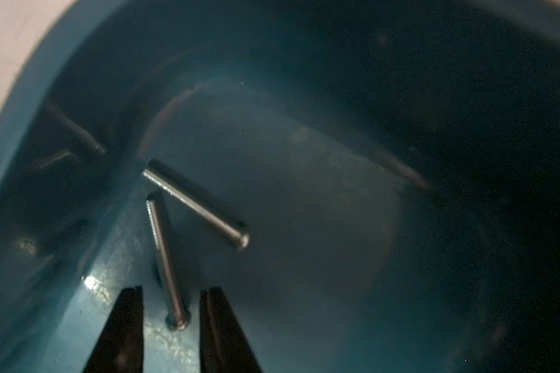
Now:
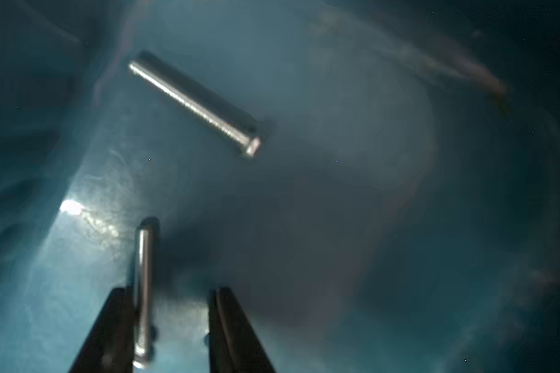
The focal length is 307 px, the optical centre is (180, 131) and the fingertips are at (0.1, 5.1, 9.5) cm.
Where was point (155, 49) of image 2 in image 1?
[165, 158]
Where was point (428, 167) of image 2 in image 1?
[388, 247]
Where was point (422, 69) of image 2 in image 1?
[375, 172]
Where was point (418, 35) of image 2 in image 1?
[367, 147]
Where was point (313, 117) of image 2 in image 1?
[293, 213]
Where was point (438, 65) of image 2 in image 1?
[386, 170]
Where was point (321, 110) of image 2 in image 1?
[299, 206]
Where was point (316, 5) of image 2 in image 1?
[292, 122]
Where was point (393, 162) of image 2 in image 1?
[360, 245]
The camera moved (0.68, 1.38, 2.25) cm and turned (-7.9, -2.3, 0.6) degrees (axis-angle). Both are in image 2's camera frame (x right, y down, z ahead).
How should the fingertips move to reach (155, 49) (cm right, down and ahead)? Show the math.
In image 1: (165, 158)
Lens distortion: small, but non-square pixels can throw off triangulation
Depth ~ 8.9 cm
Right of the camera ~ -0.7 cm
Down from the camera ~ -2.2 cm
From the fingertips = (right, down, depth) - fingertips = (-0.7, -2.2, 8.9) - (0.1, 5.1, 9.5) = (-0.8, -7.3, -0.6) cm
Between the fingers? no
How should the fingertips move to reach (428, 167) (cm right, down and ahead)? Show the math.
In image 1: (388, 247)
Lens distortion: small, but non-square pixels can throw off triangulation
Depth ~ 8.8 cm
Right of the camera = (x - centre x) * depth / focal length = (428 - 180) * 8.8 / 307 = 7.1 cm
Down from the camera = (y - centre y) * depth / focal length = (167 - 131) * 8.8 / 307 = 1.0 cm
From the fingertips = (right, down, depth) - fingertips = (7.1, 1.0, 8.8) - (0.1, 5.1, 9.5) = (7.0, -4.1, -0.7) cm
Between the fingers? no
